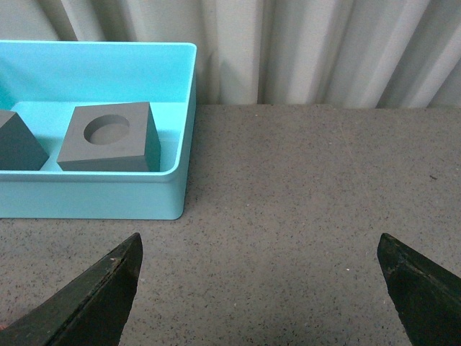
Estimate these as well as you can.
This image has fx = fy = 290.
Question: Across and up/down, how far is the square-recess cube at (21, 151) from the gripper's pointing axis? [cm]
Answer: 26.8 to the left; 8.0 down

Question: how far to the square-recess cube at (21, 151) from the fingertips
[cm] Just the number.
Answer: 37.1

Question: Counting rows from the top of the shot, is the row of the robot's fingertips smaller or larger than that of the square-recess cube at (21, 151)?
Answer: larger

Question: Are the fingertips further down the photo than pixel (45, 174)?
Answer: yes

